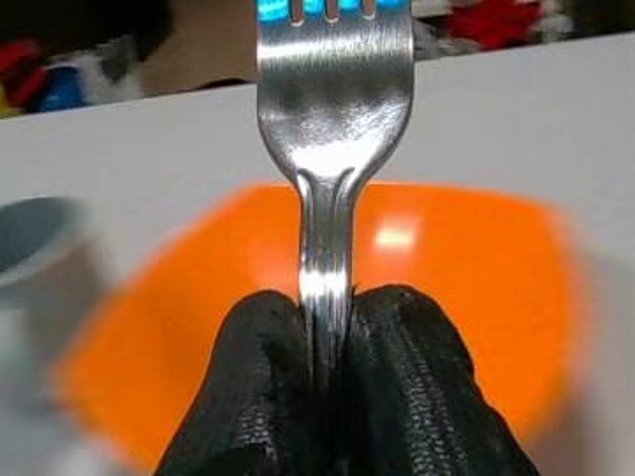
The depth of the spot at [389, 139] exceeds that of the spot at [245, 369] by 4 centimeters.
The depth of the spot at [292, 51] exceeds that of the spot at [268, 410] by 5 centimeters.
The depth of the spot at [23, 439] exceeds that of the spot at [479, 468] by 26 centimeters.
